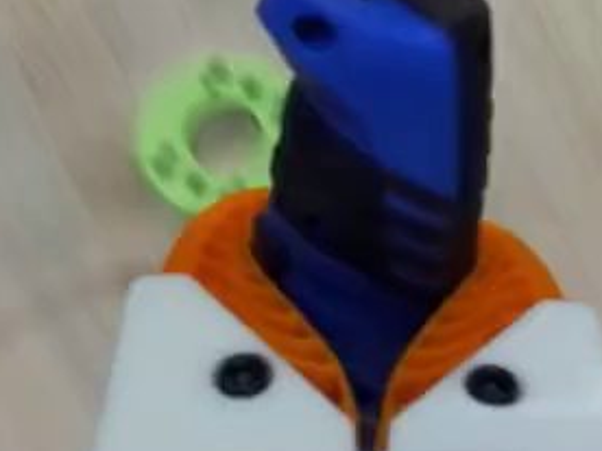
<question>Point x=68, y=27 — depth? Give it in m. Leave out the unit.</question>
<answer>0.415</answer>
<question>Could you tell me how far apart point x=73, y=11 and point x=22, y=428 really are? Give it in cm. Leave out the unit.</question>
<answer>21.1</answer>
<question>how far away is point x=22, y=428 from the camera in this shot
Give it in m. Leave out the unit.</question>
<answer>0.407</answer>
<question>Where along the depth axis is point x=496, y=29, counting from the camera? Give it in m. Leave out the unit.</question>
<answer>0.447</answer>
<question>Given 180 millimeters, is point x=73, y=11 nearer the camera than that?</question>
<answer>no</answer>
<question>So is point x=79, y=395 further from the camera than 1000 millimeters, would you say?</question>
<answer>no</answer>
